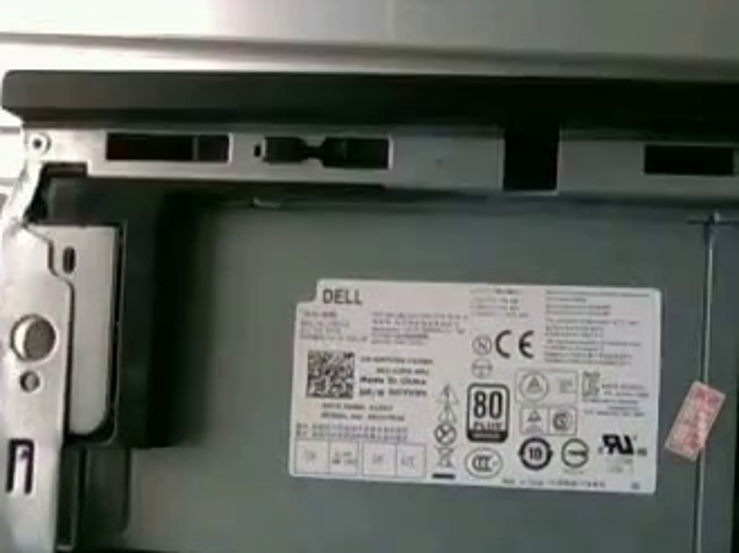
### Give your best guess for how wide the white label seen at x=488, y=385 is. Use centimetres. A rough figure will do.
That'd be about 4cm.

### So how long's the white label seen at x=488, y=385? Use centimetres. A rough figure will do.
It comes to about 8cm.

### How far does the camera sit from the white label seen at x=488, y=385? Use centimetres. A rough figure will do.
Roughly 19cm from the viewpoint.

